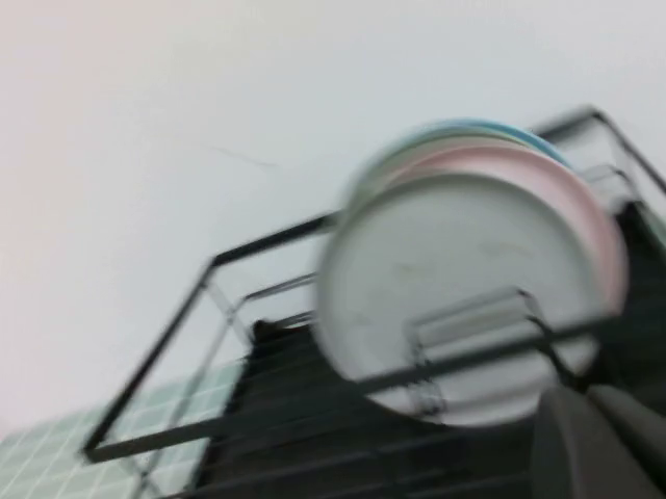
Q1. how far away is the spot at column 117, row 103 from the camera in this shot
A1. Somewhere near 56.9 centimeters.

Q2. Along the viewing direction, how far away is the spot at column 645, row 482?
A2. It's about 8.2 centimeters away.

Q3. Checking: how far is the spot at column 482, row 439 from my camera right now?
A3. Close to 40.7 centimeters.

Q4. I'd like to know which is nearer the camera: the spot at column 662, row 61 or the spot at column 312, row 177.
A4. The spot at column 662, row 61, by the look of it.

